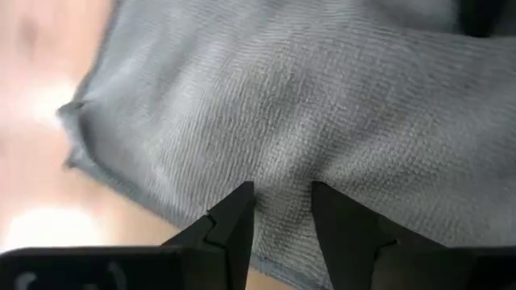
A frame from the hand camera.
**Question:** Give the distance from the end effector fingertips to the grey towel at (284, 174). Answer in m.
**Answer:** I'd put it at 0.012 m.

